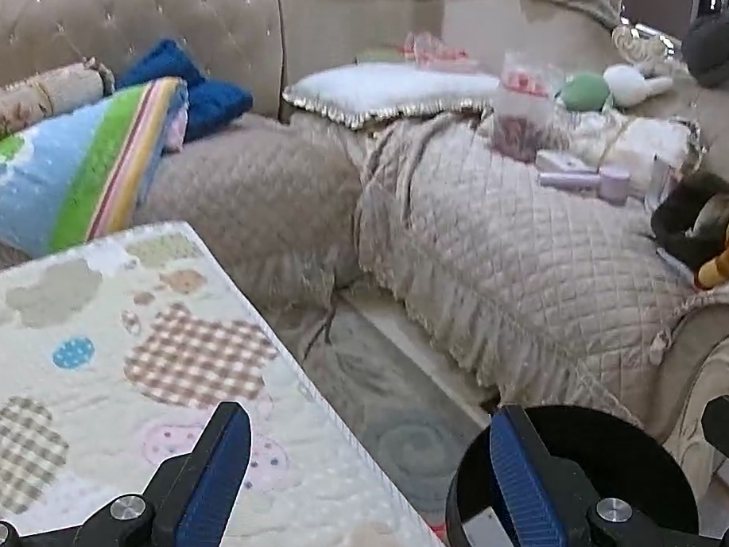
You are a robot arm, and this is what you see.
For grasp planning: is the width of the quilted cover at (550, 292) less than 20 cm?
1. No 2. Yes
1.
Which way in the image, up or down, should the robot move the quilted cover at (550, 292) to put it at the round black trash bin at (625, 464)?
1. up 2. down
2.
If a person carried the round black trash bin at (625, 464) to the quilted cover at (550, 292), would they be moving it farther from the camera or closer to the camera?
1. closer 2. farther
2.
